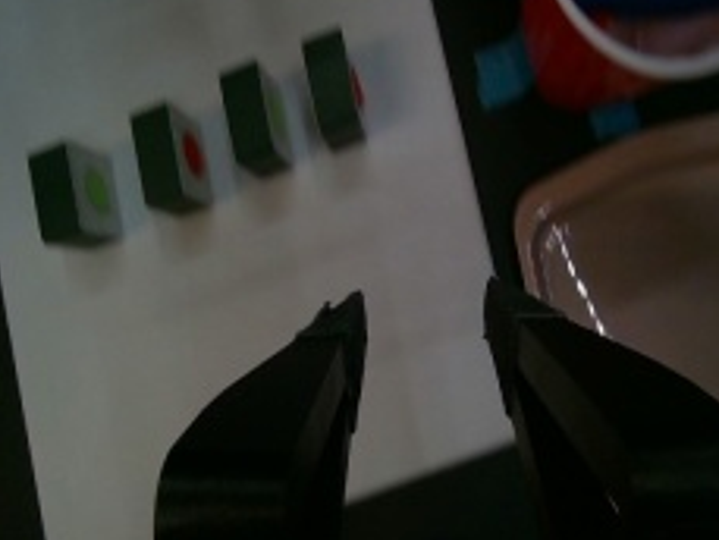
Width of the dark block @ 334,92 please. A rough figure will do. 2cm
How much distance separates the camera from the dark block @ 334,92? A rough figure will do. 24cm
